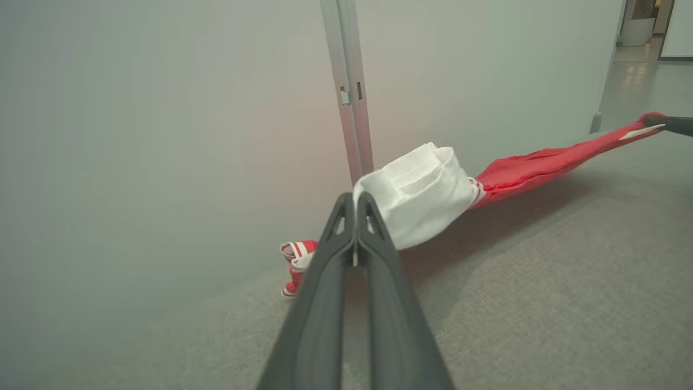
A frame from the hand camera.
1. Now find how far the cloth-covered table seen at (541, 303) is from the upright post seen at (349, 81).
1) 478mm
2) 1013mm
1
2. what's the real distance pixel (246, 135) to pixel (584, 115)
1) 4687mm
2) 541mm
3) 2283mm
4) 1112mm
4
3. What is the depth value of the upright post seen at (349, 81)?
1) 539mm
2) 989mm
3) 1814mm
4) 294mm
1
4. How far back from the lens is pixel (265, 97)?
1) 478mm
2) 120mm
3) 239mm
1
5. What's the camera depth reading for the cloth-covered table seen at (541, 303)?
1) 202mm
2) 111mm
1
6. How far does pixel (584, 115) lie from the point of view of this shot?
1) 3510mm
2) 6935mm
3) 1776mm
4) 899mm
4
